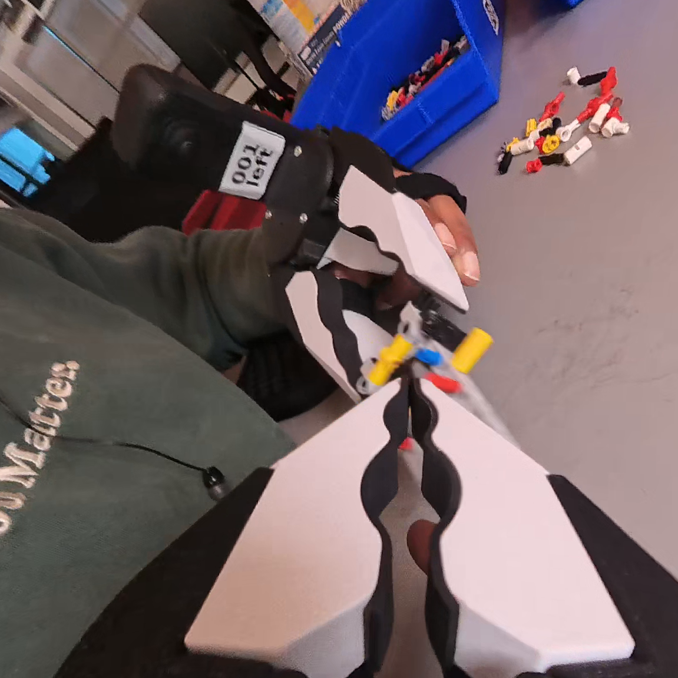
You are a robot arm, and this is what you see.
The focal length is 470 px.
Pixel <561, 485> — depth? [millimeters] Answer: 83 millimeters
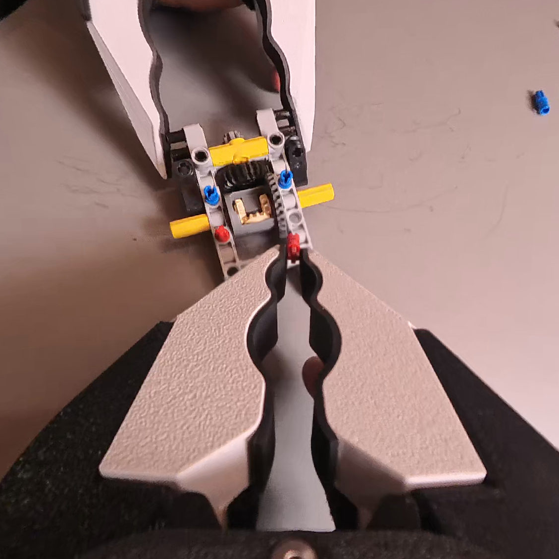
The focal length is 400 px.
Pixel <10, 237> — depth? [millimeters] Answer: 189 millimeters
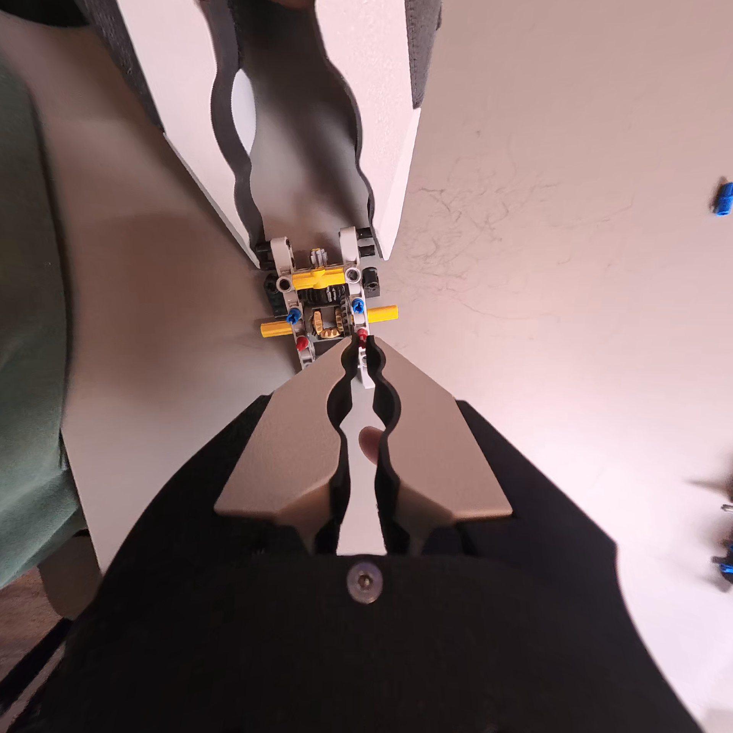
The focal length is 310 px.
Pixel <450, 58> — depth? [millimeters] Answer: 151 millimeters
